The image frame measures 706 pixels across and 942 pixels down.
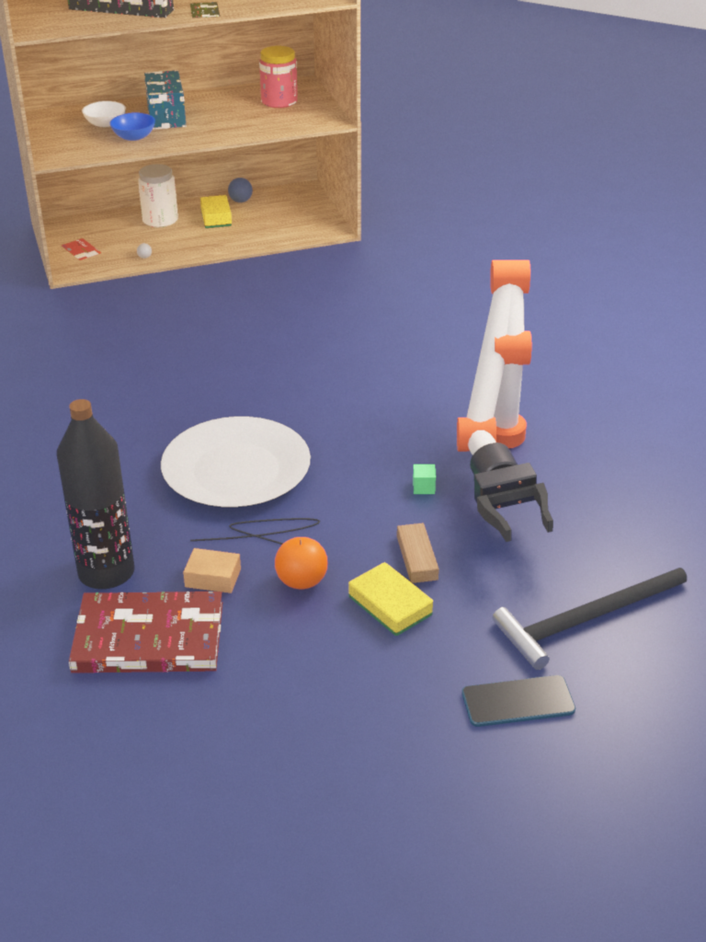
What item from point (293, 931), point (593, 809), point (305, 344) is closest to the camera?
point (293, 931)

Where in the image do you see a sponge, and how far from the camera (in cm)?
[391, 599], 195.3 cm

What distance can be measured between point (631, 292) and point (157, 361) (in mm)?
980

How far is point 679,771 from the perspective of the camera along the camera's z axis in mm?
1734

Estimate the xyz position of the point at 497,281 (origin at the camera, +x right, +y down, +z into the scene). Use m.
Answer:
(0.241, -0.314, 2.197)

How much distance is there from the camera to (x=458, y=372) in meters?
2.49

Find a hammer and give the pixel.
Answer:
(578, 615)

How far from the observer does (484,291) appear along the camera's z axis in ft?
8.96

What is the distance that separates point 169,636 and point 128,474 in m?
0.43

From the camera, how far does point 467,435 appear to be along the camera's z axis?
2.16 meters

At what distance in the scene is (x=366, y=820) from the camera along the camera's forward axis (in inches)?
65.93

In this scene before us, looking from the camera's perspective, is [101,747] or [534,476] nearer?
[101,747]

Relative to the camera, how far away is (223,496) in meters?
2.19

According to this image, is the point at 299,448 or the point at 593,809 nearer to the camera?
the point at 593,809

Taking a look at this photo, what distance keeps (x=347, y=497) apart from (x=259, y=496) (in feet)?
0.48

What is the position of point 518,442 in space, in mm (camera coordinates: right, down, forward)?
(288, -49, 2295)

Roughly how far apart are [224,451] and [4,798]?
776mm

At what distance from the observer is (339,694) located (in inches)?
72.64

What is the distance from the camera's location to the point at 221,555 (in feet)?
6.66
